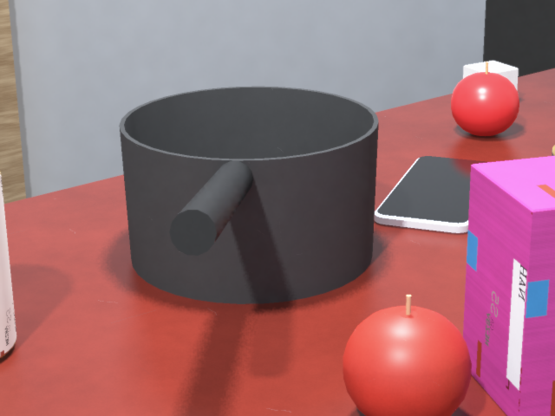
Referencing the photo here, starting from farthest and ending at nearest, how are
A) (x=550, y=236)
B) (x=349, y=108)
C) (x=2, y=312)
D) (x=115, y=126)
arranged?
(x=115, y=126) → (x=349, y=108) → (x=2, y=312) → (x=550, y=236)

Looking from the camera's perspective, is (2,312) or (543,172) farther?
(2,312)

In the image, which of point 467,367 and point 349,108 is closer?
point 467,367

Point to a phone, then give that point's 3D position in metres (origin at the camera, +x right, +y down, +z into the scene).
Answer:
(430, 197), at (0.114, -0.008, 0.911)

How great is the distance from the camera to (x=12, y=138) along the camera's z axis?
296.2 centimetres

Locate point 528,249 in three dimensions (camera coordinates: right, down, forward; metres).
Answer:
(0.120, 0.020, 0.583)

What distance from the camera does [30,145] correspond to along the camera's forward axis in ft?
10.156

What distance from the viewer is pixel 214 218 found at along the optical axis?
56.7 centimetres

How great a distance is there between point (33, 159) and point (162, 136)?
231.6cm

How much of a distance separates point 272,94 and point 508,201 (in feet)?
1.028

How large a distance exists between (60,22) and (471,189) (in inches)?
98.10

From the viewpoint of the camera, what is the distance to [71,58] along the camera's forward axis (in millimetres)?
3047

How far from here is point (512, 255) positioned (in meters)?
0.601

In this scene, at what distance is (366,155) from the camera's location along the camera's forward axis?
770 mm

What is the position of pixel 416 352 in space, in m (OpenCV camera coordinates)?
(0.067, 0.069, 0.587)

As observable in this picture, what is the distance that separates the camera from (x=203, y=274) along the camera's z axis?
29.80 inches

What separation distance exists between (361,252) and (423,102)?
1.384 feet

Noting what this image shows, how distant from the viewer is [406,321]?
599 mm
